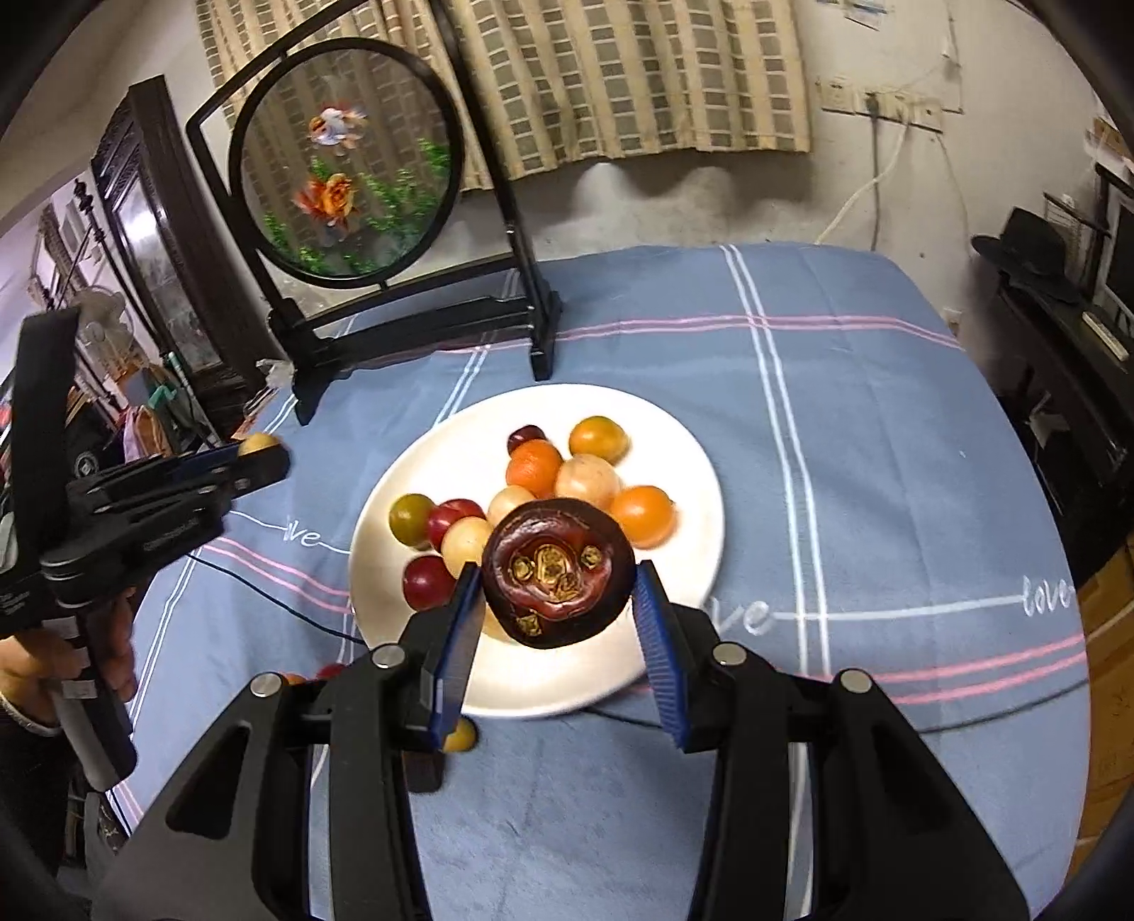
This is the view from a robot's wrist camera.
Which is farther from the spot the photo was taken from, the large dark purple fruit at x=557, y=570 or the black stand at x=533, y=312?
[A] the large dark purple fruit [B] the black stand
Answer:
B
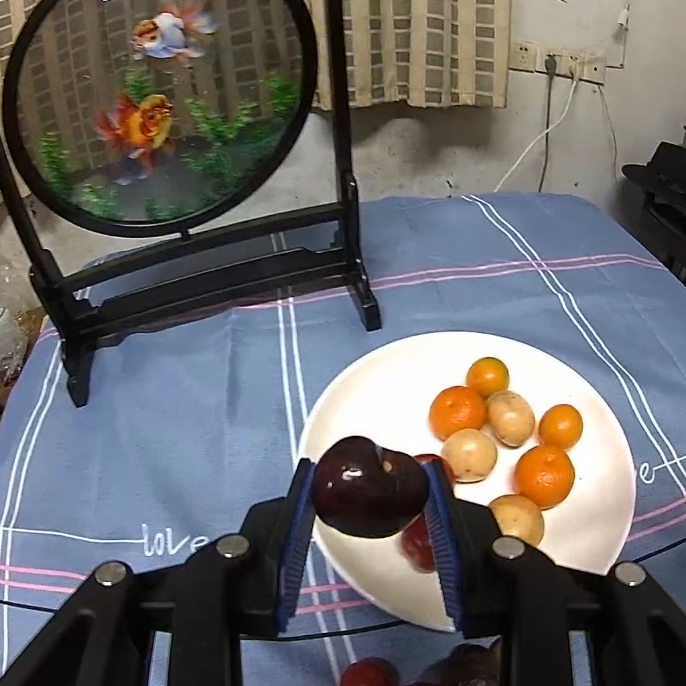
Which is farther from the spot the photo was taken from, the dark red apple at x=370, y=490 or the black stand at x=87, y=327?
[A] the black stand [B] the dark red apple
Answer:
A
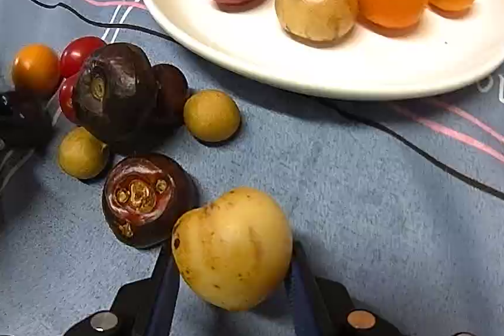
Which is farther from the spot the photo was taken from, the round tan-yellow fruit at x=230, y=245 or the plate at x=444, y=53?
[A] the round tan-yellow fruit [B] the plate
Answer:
B
